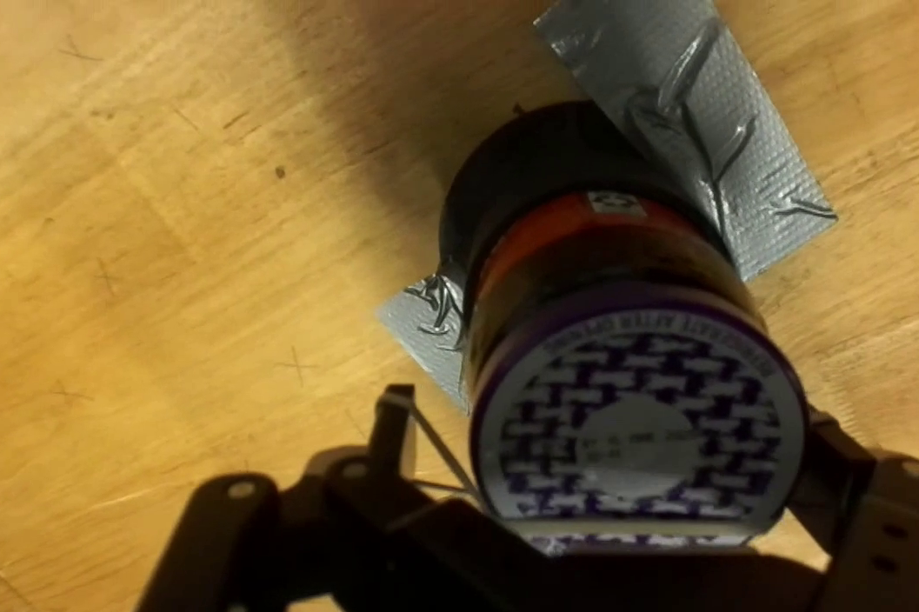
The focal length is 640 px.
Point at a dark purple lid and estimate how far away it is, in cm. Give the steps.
Location: (637, 443)
Opposite edges: (476, 412), (803, 412)
Apparent span = 803 - 476 = 327 px
Real span ≈ 6.5 cm
Depth = focal length × real span / apparent span = 640 × 6.5 / 327 = 12.7 cm
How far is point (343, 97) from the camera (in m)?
0.232
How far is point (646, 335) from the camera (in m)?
0.123
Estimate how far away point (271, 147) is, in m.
0.242
